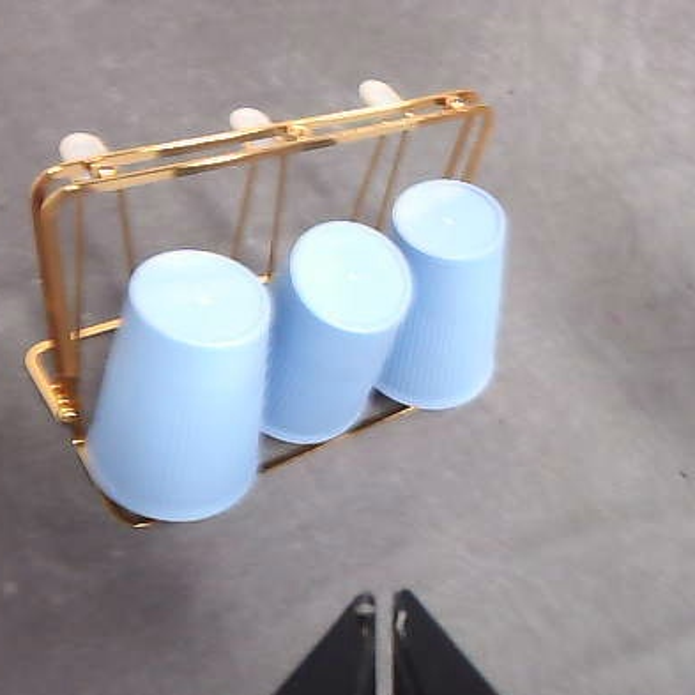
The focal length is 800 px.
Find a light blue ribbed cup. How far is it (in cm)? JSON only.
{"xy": [177, 420], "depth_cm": 33.6}
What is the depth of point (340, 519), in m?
0.460
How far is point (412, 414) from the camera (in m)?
0.514
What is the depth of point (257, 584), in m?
0.426
